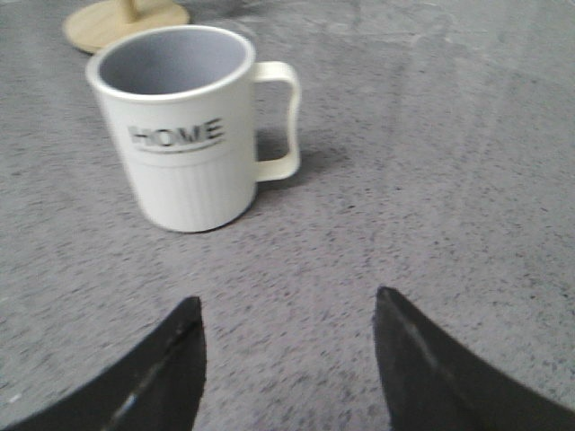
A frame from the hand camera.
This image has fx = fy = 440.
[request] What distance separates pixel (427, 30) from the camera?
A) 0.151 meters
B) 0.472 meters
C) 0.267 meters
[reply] B)
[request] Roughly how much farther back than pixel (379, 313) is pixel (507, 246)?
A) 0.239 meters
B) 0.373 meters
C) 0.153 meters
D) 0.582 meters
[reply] C)
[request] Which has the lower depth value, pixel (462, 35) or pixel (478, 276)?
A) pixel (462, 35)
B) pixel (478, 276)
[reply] B)
